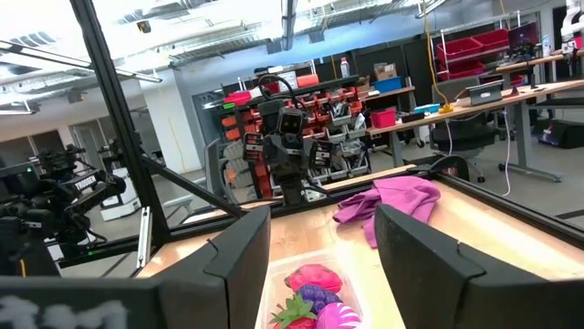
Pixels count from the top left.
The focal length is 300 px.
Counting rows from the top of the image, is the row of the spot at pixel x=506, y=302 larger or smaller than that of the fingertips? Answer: Larger.
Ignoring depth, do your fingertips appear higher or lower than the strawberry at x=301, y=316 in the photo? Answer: Higher.
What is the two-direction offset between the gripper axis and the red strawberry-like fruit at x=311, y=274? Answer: Right by 1.4 cm / down by 22.0 cm.
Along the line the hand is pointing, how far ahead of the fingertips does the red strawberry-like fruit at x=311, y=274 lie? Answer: 22.3 cm.
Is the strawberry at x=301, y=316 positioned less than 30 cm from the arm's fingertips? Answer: Yes.
